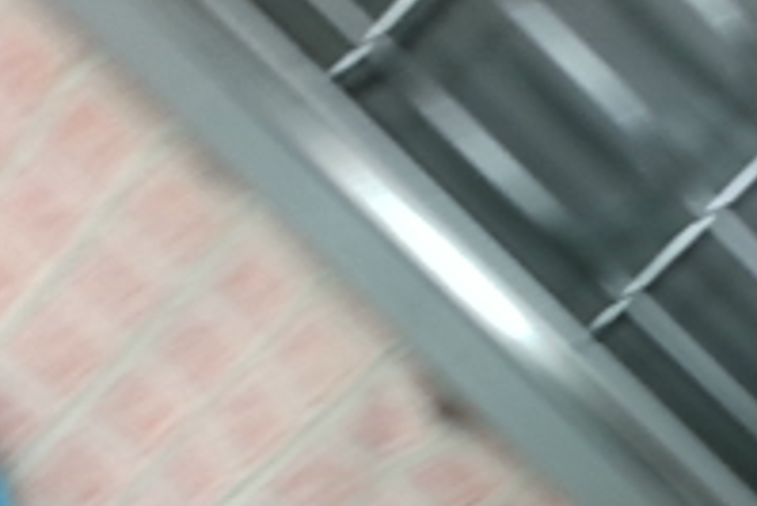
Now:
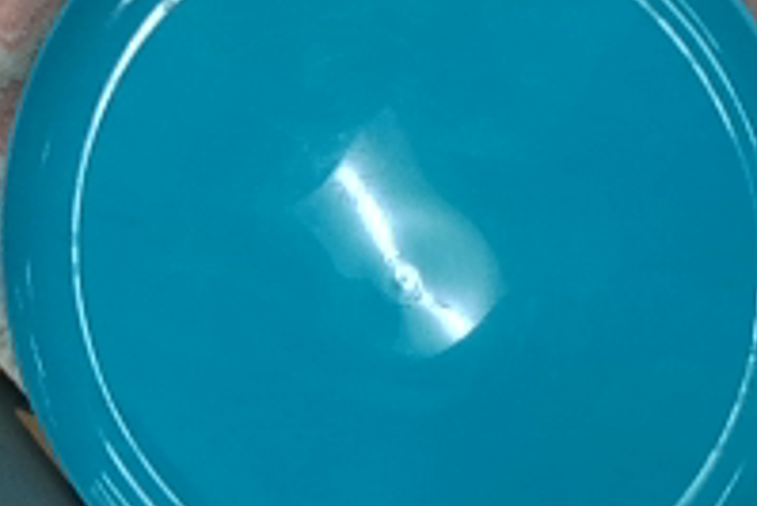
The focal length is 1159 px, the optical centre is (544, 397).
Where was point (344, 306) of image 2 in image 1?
out of view
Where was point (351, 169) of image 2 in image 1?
out of view
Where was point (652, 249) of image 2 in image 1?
out of view
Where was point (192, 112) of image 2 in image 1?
out of view
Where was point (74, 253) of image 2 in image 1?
out of view
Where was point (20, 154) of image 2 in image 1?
out of view
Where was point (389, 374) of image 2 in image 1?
out of view
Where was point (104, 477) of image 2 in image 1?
out of view
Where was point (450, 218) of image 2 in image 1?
out of view
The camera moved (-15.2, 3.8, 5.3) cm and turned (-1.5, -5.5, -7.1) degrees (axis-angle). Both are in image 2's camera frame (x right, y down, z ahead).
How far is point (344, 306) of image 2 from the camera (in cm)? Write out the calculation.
Same point in image 1: out of view, so can't triangulate
Estimated depth ≈ 25.0 cm
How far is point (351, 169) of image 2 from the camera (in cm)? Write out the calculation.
Same point in image 1: out of view, so can't triangulate
Estimated depth ≈ 24.5 cm
